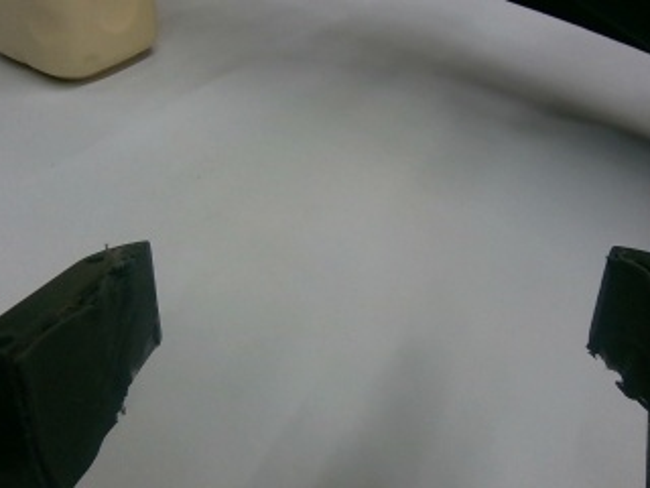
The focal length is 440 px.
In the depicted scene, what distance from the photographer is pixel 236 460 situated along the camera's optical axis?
0.448ft

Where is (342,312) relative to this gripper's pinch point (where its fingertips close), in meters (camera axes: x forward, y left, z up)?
(0.066, 0.005, -0.020)

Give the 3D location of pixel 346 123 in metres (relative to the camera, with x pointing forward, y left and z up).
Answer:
(0.274, -0.013, 0.075)

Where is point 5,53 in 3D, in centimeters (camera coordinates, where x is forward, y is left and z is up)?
(25.2, 18.2, 10.8)

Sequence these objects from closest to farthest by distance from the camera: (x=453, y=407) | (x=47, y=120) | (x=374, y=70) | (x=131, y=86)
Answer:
(x=453, y=407), (x=47, y=120), (x=131, y=86), (x=374, y=70)

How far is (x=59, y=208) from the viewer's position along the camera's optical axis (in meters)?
0.193

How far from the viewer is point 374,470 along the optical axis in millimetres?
141

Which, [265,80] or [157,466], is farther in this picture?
[265,80]

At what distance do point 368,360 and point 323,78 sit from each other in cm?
21.4

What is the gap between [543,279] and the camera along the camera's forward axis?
0.210m

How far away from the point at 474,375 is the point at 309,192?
11.6 centimetres

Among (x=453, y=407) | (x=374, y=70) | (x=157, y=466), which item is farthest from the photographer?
(x=374, y=70)

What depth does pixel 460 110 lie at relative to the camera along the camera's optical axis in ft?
1.009

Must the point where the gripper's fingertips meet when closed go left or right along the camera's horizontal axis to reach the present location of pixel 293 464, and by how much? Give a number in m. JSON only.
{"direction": "left", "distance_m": 0.022}

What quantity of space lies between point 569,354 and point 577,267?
0.185 feet

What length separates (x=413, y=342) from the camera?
17.5 centimetres

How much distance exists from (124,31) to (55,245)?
0.148 meters

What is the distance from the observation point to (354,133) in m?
0.268

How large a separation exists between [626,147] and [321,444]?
30.7cm

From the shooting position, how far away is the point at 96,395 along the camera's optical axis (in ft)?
0.229

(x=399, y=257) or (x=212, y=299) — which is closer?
(x=212, y=299)

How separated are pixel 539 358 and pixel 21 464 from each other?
17.7cm

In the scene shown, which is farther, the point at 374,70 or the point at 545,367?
the point at 374,70

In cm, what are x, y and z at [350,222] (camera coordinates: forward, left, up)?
(21.6, -1.2, 1.0)

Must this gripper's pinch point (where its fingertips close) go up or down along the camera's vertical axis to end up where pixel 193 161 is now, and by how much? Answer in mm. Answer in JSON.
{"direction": "up", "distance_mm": 50}

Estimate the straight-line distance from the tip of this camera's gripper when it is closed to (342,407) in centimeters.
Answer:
6.4

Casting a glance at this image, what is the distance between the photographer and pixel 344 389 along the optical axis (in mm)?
158
